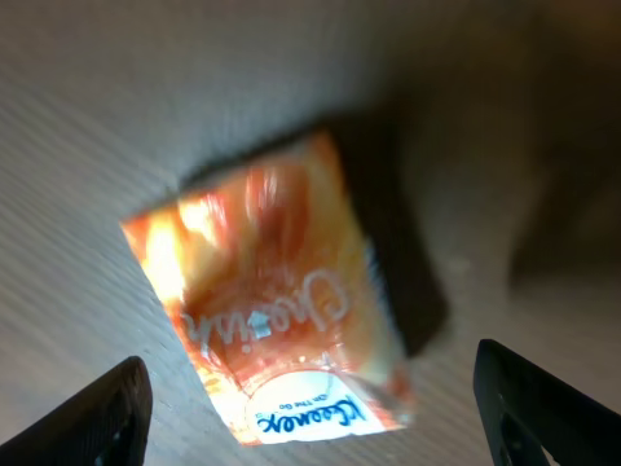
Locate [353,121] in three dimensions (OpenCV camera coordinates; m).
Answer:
(0.011, -0.029, 0.109)

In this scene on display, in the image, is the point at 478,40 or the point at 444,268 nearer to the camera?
the point at 478,40

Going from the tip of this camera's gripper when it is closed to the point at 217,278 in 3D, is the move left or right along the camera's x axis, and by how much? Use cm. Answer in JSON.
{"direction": "left", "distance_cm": 1.9}

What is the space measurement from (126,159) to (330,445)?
0.12 m

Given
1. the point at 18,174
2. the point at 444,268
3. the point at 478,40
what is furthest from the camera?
the point at 18,174

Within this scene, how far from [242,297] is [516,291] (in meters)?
0.07

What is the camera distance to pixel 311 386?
4.09 inches

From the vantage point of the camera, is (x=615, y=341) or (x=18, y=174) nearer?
(x=615, y=341)

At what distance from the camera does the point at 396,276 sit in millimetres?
122

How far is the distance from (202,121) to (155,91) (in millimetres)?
16

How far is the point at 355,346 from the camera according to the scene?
10.1 centimetres

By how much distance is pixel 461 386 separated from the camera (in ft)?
0.43

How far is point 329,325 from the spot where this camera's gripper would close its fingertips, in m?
0.01

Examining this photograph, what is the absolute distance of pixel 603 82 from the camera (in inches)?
3.68

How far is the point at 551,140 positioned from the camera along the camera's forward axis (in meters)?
0.10

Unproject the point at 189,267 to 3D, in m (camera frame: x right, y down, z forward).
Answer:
(-0.029, 0.008, 0.100)

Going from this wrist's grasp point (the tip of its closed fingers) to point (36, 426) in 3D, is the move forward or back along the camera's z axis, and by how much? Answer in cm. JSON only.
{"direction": "back", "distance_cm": 2.9}

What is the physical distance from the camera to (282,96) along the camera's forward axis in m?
0.11

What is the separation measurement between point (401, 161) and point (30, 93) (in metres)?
0.12

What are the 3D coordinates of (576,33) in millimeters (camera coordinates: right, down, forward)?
(58, -43, 92)

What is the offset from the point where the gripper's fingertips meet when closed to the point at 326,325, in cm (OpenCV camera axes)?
(0.6, -1.3, 0.5)

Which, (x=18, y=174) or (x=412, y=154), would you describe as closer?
(x=412, y=154)

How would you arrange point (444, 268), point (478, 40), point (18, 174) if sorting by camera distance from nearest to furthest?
point (478, 40)
point (444, 268)
point (18, 174)

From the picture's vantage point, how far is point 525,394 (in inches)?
2.96

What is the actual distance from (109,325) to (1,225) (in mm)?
54

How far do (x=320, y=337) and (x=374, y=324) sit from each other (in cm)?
1.4

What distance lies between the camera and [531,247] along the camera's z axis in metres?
0.11
